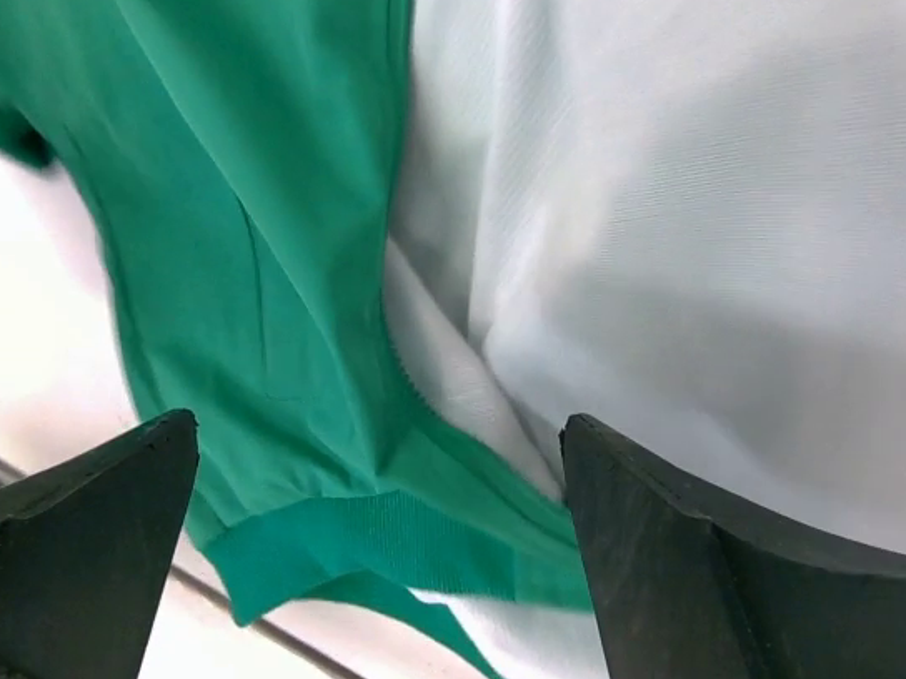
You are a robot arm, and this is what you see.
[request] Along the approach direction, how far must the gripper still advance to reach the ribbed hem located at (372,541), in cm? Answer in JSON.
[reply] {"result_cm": 2.1}
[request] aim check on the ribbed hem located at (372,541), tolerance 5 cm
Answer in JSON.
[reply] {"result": false}
